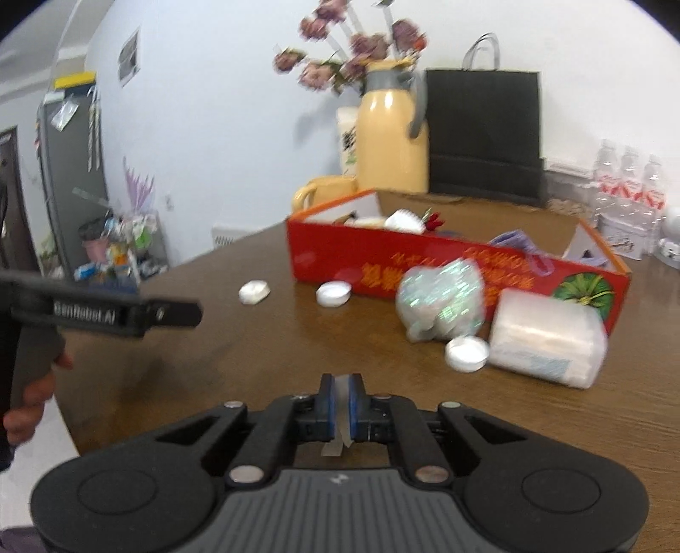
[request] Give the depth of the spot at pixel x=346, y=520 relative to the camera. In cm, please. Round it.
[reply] 4
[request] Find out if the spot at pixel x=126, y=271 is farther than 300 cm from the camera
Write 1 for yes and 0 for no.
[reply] 0
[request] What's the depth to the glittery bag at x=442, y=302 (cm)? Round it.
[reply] 20
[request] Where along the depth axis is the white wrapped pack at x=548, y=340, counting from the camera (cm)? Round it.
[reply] 17
